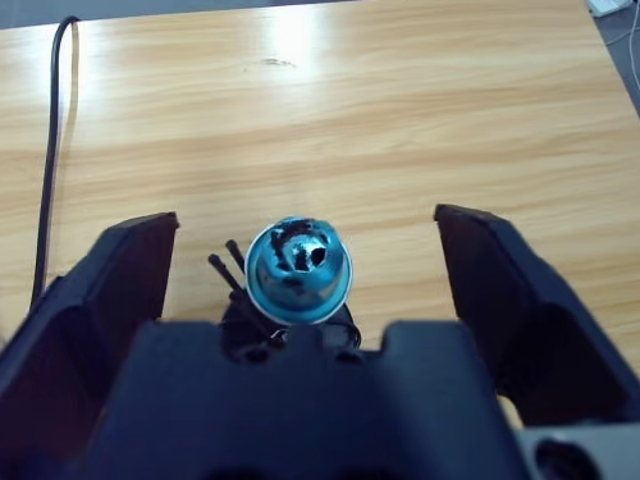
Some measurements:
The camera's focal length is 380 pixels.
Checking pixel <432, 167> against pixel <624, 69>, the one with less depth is pixel <432, 167>.
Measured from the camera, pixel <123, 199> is 33.7 cm away.
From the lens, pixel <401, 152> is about 37.7 cm away.
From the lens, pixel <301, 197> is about 35.3 cm away.
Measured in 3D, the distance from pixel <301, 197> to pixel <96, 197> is 18.6 cm.
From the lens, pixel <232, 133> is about 36.6 cm away.
